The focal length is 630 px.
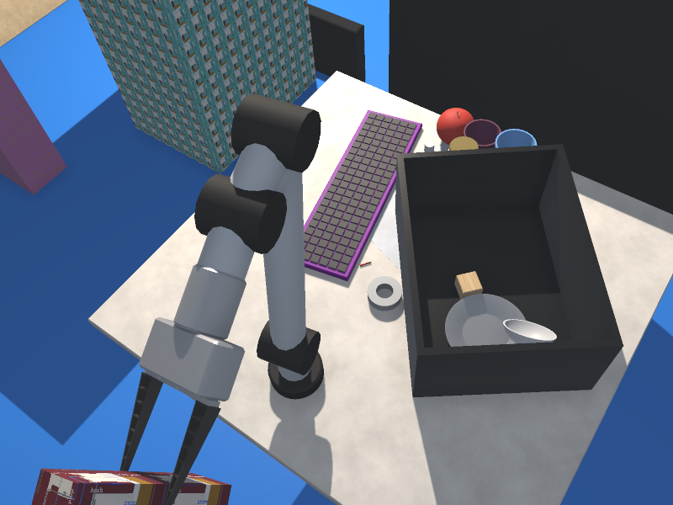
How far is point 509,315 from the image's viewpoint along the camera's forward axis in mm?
1130

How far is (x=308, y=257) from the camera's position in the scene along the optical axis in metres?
1.224

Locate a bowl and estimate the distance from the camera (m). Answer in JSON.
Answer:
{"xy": [527, 331], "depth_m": 1.099}

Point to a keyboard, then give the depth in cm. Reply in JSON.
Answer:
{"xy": [356, 194], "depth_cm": 130.2}

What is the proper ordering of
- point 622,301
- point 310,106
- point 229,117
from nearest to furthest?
1. point 622,301
2. point 310,106
3. point 229,117

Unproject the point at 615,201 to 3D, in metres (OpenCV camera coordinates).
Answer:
(0.563, -0.103, 1.274)

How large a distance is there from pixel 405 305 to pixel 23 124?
1662mm

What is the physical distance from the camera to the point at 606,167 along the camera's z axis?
159.5cm

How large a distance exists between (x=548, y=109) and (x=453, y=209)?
0.494 metres

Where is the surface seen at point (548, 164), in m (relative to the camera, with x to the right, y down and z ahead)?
(0.394, -0.163, 1.170)

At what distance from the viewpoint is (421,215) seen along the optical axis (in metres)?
1.281

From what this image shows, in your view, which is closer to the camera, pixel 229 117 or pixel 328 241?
pixel 328 241

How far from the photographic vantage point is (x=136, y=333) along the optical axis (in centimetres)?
117.3

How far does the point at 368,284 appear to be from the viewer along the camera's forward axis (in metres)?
1.179

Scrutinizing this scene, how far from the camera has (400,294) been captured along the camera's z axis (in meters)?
1.164

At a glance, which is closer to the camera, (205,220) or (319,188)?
(205,220)

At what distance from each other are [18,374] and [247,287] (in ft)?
3.662

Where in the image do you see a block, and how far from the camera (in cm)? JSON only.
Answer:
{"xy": [468, 284], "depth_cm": 114.6}

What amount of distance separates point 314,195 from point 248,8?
997 millimetres

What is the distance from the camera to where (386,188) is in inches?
51.63
